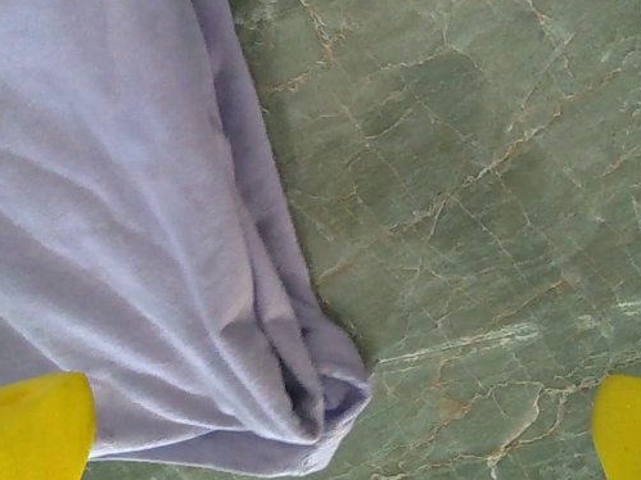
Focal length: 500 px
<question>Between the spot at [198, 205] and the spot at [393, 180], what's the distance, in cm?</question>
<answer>6.7</answer>
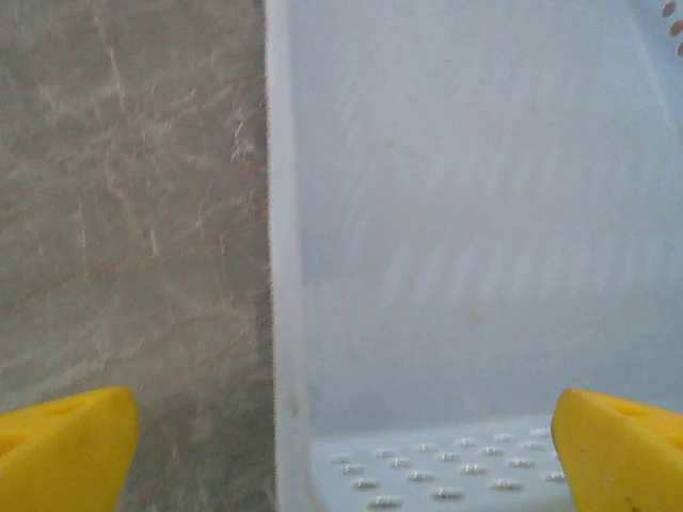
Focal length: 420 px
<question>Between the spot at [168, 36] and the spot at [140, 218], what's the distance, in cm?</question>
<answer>9.2</answer>
